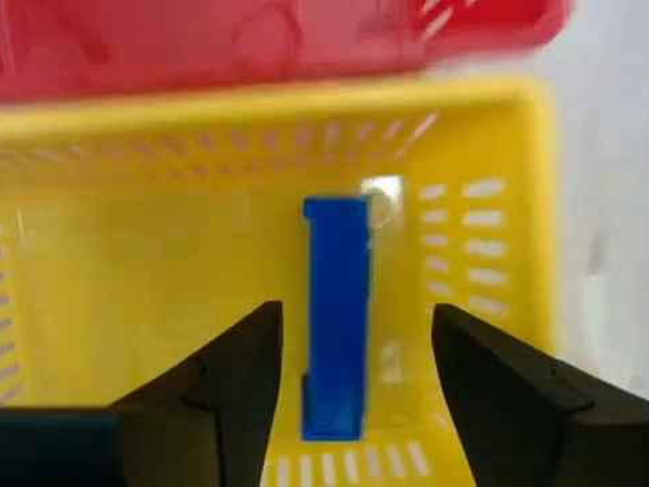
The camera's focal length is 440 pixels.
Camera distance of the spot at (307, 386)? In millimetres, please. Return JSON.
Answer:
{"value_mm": 110}
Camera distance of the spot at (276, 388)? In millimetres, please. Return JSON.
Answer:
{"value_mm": 96}
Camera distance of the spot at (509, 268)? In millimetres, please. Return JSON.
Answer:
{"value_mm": 99}
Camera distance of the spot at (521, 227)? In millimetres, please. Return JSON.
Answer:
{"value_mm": 93}
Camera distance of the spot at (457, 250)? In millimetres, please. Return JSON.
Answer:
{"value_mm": 118}
